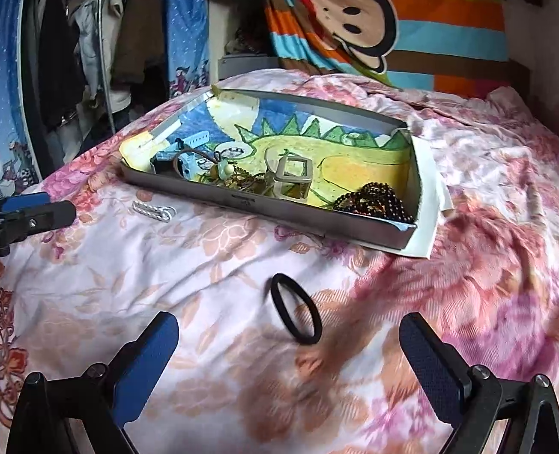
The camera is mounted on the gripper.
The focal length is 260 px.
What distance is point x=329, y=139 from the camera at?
36.6 centimetres
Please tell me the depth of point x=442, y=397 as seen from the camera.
5.9 centimetres
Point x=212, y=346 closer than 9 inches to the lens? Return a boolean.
True
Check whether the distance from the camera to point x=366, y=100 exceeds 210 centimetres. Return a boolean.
False
